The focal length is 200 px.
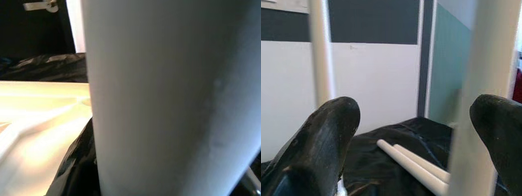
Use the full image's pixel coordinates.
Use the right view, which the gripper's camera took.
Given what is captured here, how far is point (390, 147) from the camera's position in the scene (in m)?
0.699

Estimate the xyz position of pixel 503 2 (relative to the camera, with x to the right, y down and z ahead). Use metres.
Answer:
(0.058, -0.049, 0.099)

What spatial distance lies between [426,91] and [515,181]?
925 mm

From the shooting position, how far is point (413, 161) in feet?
1.990

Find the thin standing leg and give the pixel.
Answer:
(320, 51)

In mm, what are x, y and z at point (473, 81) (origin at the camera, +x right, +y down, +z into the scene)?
(46, -9, 111)

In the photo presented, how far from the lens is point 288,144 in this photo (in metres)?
0.064

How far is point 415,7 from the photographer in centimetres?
85.0

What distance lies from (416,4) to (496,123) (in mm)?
880

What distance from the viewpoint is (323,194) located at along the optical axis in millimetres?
65

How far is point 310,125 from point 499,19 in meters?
0.103

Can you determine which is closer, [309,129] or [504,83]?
[309,129]

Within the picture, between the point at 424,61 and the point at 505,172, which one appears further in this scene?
the point at 424,61

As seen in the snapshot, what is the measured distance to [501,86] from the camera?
0.344 feet

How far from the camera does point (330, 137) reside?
0.227ft

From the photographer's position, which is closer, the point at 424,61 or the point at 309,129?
the point at 309,129

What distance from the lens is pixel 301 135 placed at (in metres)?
0.065

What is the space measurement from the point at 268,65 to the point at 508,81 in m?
0.561
